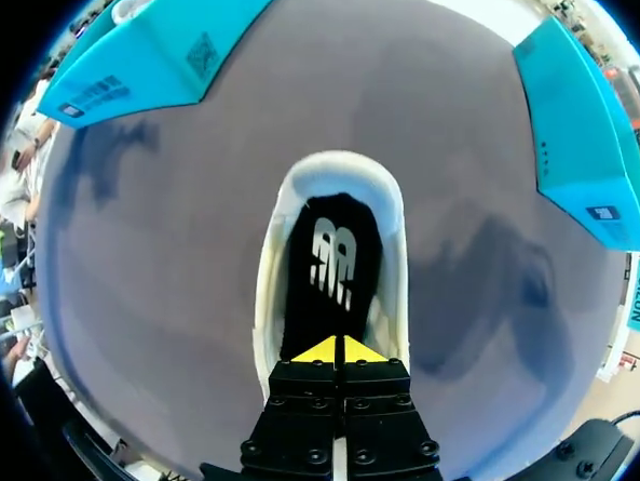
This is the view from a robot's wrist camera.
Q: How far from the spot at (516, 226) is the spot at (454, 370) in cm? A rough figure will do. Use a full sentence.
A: The spot at (454, 370) and the spot at (516, 226) sit about 18 centimetres from each other.
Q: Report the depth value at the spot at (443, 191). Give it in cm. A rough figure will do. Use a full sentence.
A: The depth of the spot at (443, 191) is 18 centimetres.
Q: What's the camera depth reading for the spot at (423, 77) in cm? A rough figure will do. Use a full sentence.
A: Relative to the camera, the spot at (423, 77) sits at a depth of 18 centimetres.
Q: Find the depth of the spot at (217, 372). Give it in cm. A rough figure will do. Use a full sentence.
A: The estimated depth of the spot at (217, 372) from the camera is 19 centimetres.
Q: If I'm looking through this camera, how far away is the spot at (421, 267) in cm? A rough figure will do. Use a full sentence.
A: The depth of the spot at (421, 267) is 19 centimetres.
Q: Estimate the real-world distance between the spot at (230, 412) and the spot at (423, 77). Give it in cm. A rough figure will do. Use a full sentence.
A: The spot at (230, 412) and the spot at (423, 77) are 43 centimetres apart.
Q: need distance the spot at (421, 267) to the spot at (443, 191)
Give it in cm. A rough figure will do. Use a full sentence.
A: Going straight from the spot at (421, 267) to the spot at (443, 191) covers 7 centimetres.
